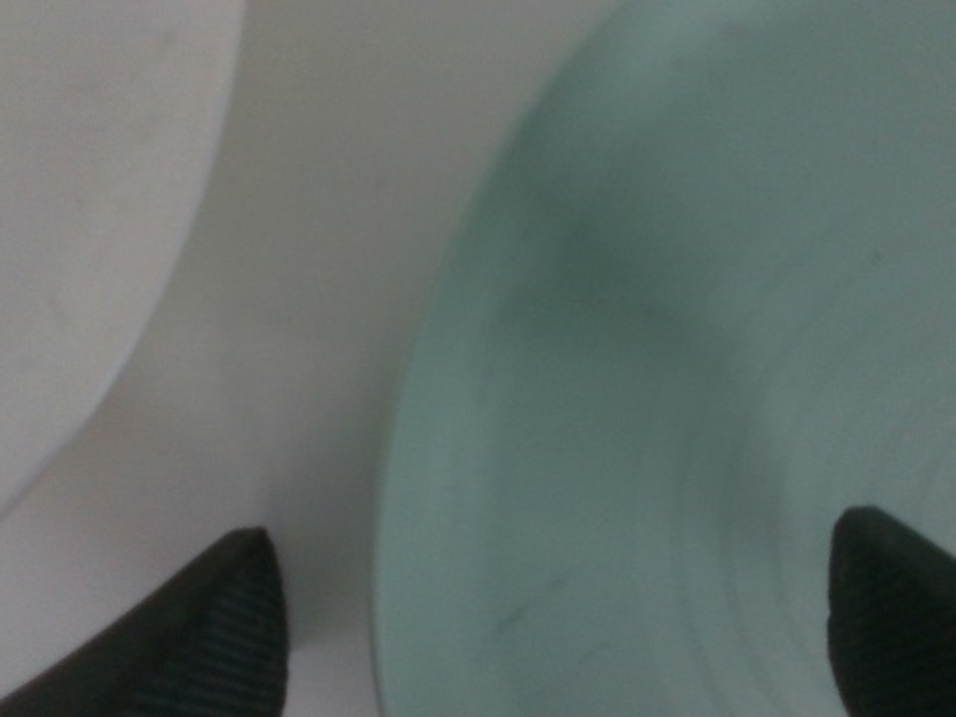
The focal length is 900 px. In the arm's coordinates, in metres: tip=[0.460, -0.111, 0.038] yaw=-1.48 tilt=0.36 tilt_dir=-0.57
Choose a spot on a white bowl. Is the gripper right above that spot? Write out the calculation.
White bowl: pixel (62, 96)
Where the gripper would land: (549, 575)
Error right in the image ~ -0.060 m
Error up in the image ~ 0.067 m
Image right, in the arm's axes = (cos(yaw), sin(yaw)) = (cos(-1.48), sin(-1.48)) = (0.091, -0.996)
Image up, in the arm's axes = (-sin(yaw), cos(yaw)) = (0.996, 0.091)
Move = error right * image right + error up * image up = -0.060 * (0.091, -0.996) + 0.067 * (0.996, 0.091) = (0.061, 0.066) m
New position = tip + move = (0.460, -0.111) + (0.061, 0.066) = (0.521, -0.045) m
Length of the move = sqrt(0.061**2 + 0.066**2) = 0.090 m
Lined up (within 0.02 m)? 0.090 >= 0.02, so no
